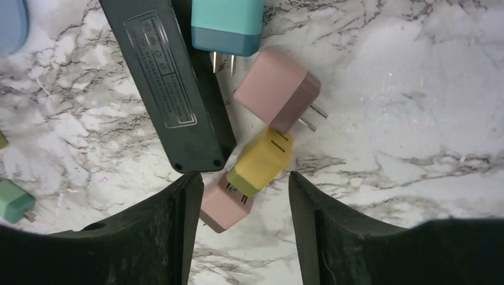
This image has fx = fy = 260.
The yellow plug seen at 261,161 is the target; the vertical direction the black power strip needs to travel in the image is down.
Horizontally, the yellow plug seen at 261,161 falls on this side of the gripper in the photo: right
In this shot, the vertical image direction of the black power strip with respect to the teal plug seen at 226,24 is down.
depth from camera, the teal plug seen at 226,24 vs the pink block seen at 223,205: closer
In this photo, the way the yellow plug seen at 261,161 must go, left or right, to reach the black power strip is left.
